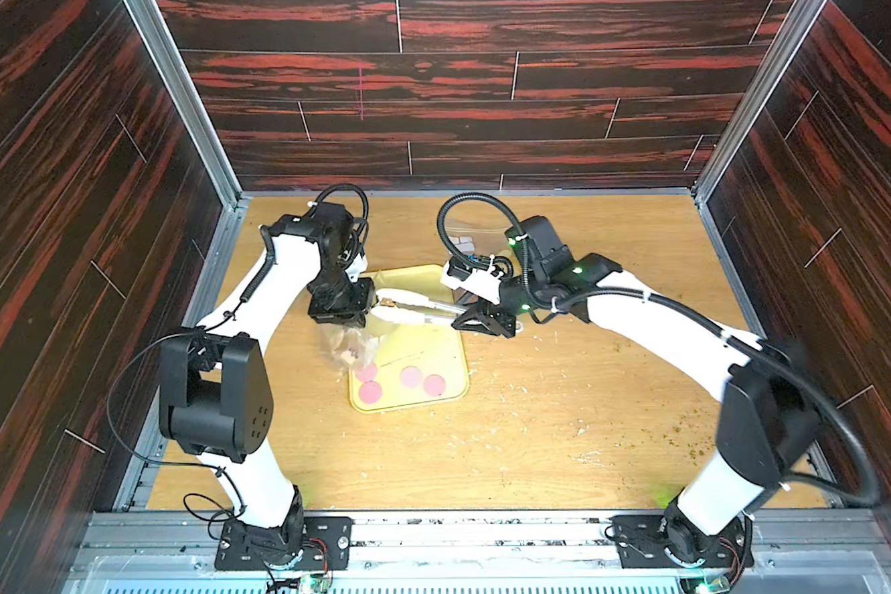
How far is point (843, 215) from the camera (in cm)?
81.0
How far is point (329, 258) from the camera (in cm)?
66.8
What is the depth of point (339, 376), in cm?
92.8
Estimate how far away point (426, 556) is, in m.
0.746
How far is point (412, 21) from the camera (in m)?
0.885
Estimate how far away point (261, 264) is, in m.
0.580
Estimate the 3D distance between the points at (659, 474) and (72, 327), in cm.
96.1
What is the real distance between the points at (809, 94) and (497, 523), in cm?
92.2
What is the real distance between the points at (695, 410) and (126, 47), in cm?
120.2
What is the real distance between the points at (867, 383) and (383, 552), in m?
0.802
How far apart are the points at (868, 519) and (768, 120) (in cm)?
72.3
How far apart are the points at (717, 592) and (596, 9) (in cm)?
94.1
